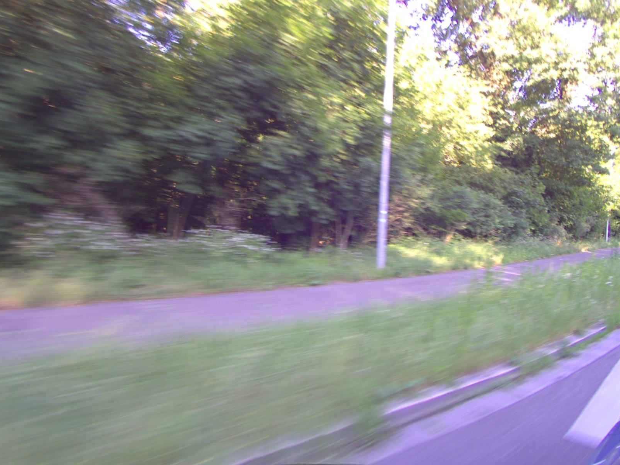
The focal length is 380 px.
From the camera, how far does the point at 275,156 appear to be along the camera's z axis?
27.2ft

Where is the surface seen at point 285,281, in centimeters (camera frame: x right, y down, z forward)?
(-49, 97, 794)

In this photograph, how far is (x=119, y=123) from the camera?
6.71 metres

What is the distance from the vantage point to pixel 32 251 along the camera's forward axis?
6862mm

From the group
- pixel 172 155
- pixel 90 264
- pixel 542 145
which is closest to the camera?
pixel 90 264

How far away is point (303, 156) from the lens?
896 cm

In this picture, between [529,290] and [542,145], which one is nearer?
[529,290]

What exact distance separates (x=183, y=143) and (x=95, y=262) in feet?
9.13

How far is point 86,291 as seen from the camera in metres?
6.08

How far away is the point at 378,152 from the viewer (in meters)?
10.4

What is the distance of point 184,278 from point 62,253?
2.26 metres

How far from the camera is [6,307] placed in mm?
5464

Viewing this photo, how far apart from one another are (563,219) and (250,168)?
2463cm

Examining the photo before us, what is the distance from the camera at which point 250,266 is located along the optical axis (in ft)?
27.0

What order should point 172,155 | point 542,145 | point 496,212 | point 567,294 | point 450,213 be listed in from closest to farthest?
point 567,294
point 172,155
point 450,213
point 496,212
point 542,145

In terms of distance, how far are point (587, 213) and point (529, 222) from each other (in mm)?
11190

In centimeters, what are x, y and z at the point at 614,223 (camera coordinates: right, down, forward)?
(3028, -91, 3728)

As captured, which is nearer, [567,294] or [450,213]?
[567,294]

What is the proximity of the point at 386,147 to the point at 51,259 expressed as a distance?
761 cm

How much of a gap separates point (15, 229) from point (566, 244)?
2512cm

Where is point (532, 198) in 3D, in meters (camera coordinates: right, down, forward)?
(11.10, -1.64, 18.80)

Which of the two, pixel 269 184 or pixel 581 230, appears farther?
pixel 581 230

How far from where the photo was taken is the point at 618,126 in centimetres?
1970
